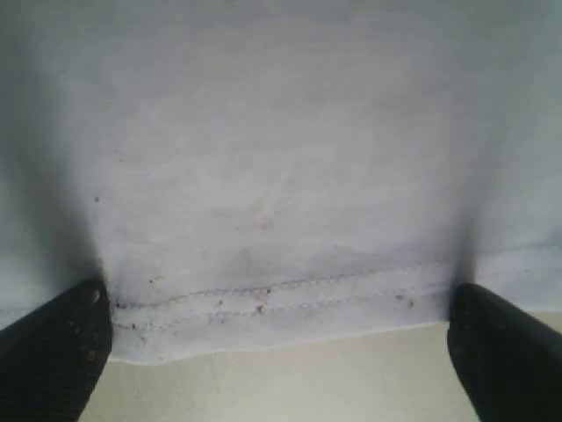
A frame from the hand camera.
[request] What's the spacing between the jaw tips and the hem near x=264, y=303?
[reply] I'd put it at 0.4 cm.
